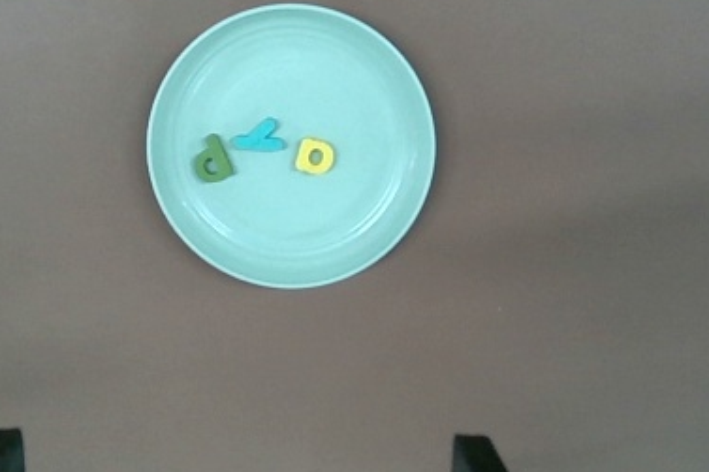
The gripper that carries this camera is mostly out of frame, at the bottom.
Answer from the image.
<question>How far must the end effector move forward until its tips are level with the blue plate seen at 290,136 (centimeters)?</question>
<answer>~36.6 cm</answer>
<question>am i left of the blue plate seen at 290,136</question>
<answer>yep</answer>
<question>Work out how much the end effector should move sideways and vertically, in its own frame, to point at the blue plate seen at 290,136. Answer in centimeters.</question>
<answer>right by 1.3 cm, up by 5.3 cm</answer>
